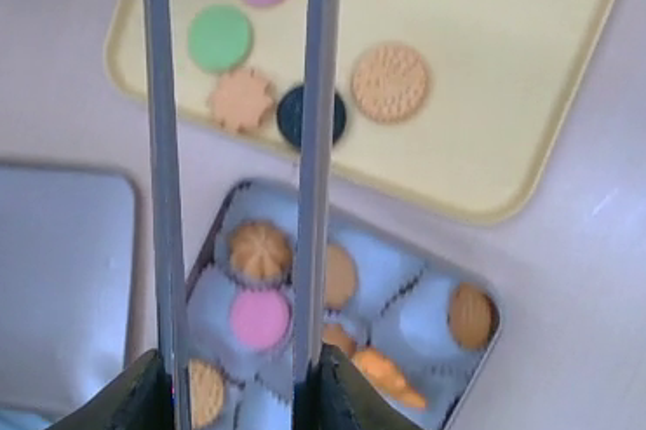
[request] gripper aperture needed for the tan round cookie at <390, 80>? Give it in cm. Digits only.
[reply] 4.8
